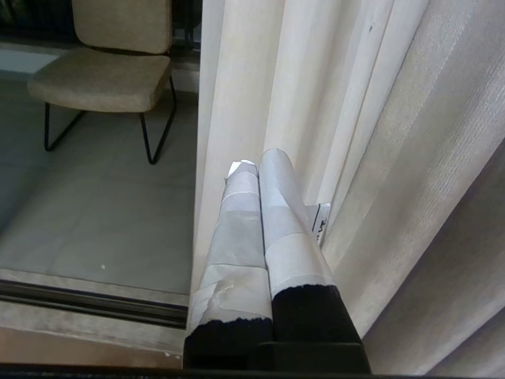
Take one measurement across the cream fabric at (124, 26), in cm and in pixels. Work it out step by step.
True size ≈ 53.8 cm
Edges: (74, 26), (171, 26)
Apparent size = 171 - 74 = 97 px
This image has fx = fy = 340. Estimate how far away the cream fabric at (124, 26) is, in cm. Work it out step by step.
Distance from the camera = focal length * true size / apparent size = 340 * 53.8 / 97 = 188.6 cm
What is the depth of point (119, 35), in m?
1.835
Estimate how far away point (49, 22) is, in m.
2.142
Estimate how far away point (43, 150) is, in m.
1.816
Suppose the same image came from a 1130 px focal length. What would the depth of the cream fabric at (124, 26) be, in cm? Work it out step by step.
Distance from the camera = focal length * true size / apparent size = 1130 * 53.8 / 97 = 626.7 cm
